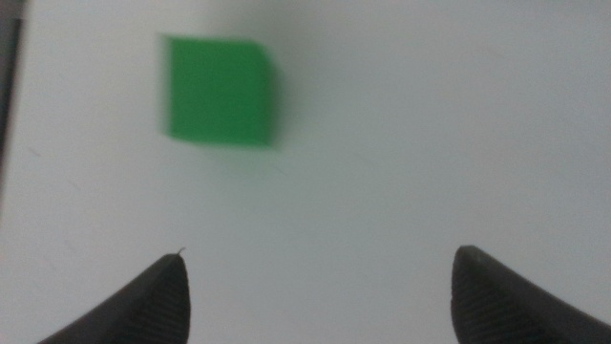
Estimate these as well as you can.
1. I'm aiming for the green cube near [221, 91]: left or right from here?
left
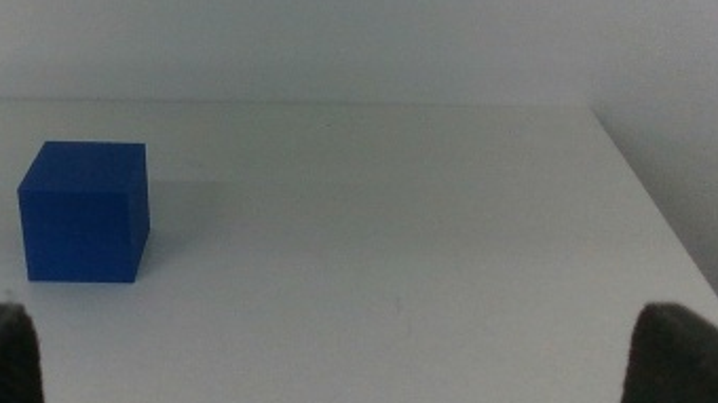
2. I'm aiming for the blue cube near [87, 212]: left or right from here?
left
